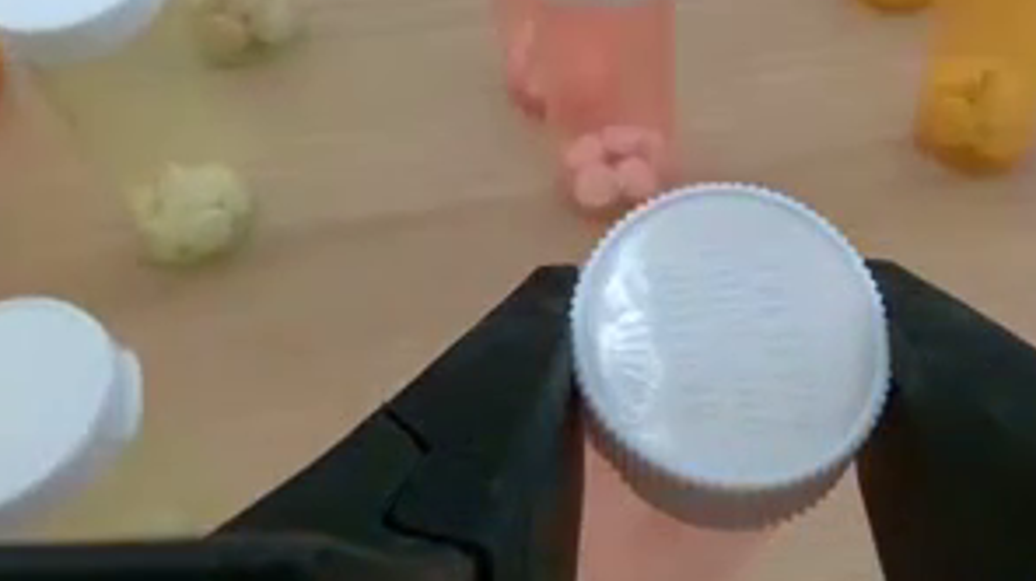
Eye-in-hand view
To centre the large white cap located at (726, 316) in view, should the wrist camera pan right or left?

right

Cutting the print down the middle and keeping only the right piece, would you still have most of the large white cap located at (726, 316)?

yes

